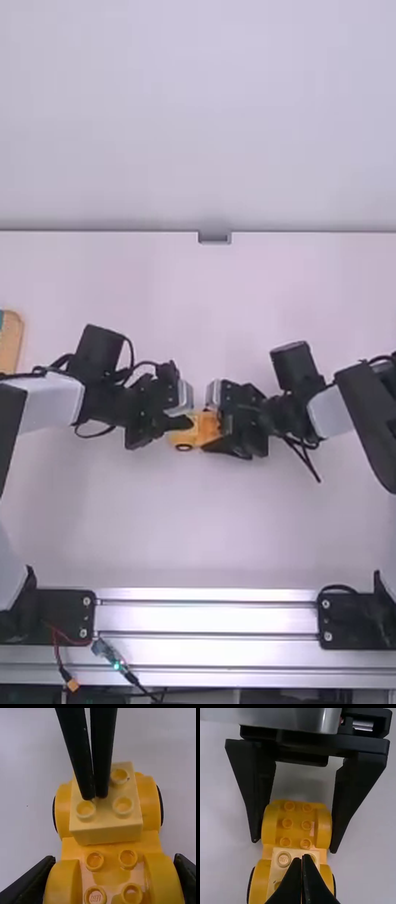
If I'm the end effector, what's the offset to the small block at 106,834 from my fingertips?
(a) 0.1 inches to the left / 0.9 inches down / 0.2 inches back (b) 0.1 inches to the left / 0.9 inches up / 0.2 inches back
b

